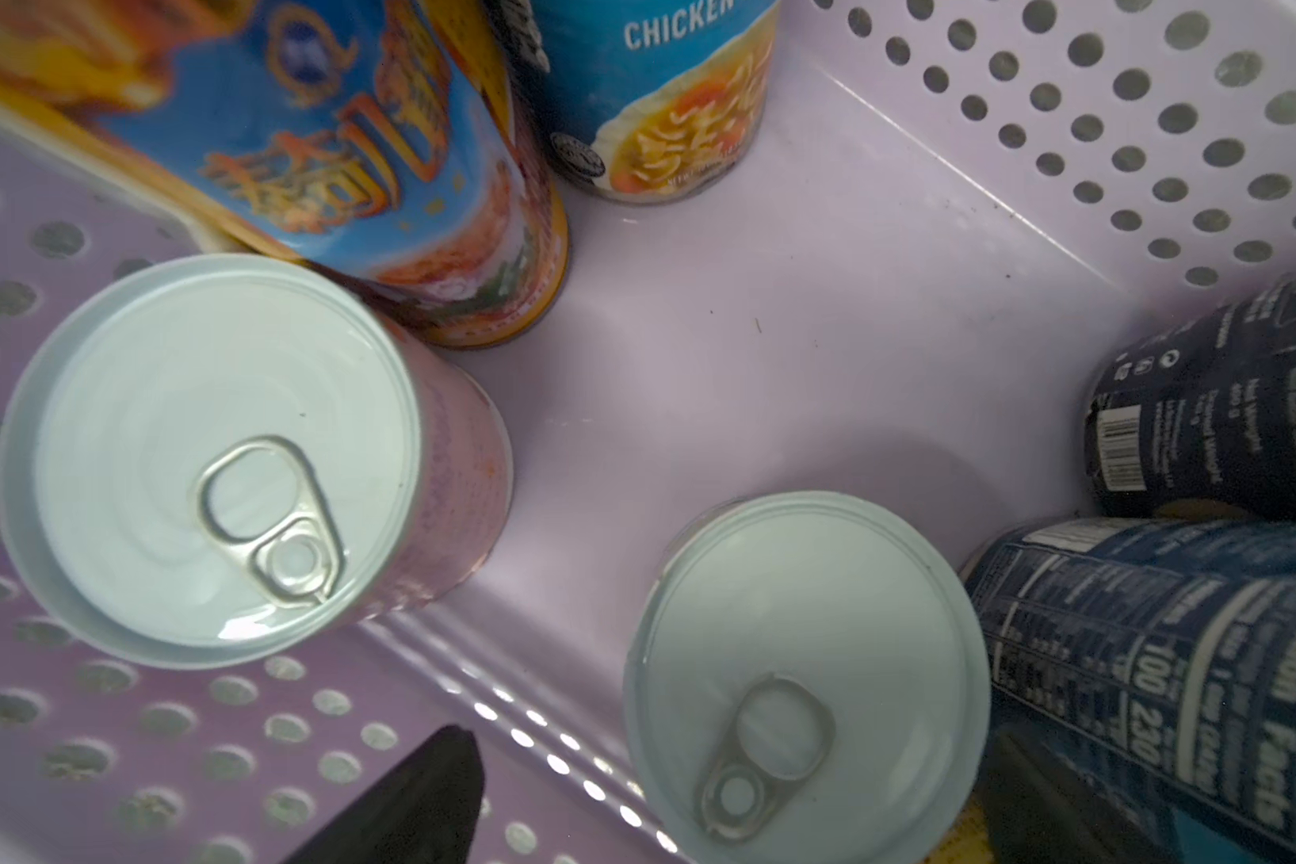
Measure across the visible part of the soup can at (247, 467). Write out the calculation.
Physical span ≈ 7.3 cm
Edge pixels: (179, 260), (304, 637)
Span in the image = √((304 − 179)² + (637 − 260)²) = 397 px
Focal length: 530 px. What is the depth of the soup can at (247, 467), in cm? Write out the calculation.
Depth = focal length × physical span ÷ span in the image = 530 × 7.3 ÷ 397 = 9.7 cm
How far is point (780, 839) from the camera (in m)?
0.106
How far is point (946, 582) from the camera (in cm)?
11.2
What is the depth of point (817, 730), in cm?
10.8
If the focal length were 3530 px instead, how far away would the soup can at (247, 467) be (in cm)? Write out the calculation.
Depth = focal length × physical span ÷ span in the image = 3530 × 7.3 ÷ 397 = 64.9 cm
